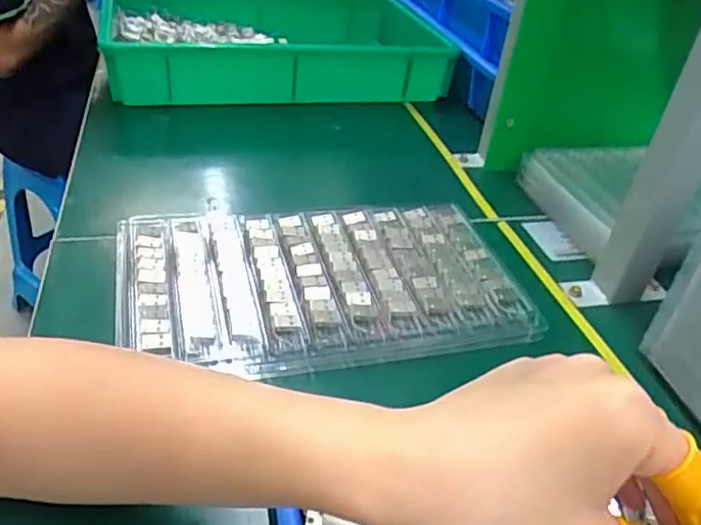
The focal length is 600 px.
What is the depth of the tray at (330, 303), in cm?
45.2
